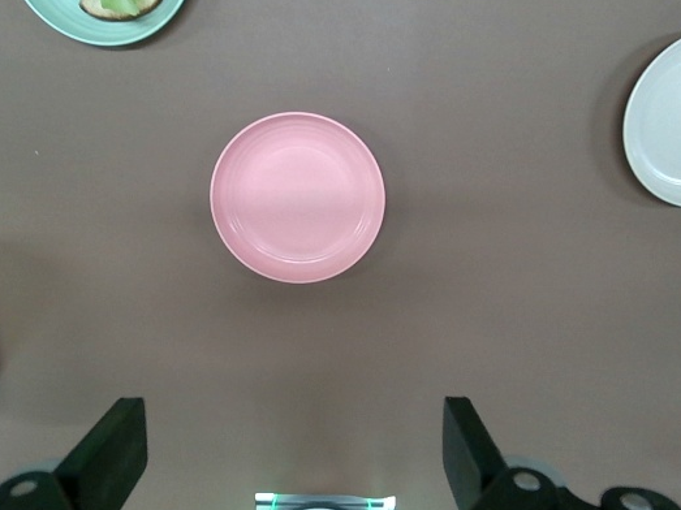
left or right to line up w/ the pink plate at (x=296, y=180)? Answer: left
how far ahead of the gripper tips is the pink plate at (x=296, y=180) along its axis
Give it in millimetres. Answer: 435 millimeters
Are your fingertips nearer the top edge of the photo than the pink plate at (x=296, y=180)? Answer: no
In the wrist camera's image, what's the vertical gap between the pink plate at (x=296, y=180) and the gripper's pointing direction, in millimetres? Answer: up: 68 millimeters
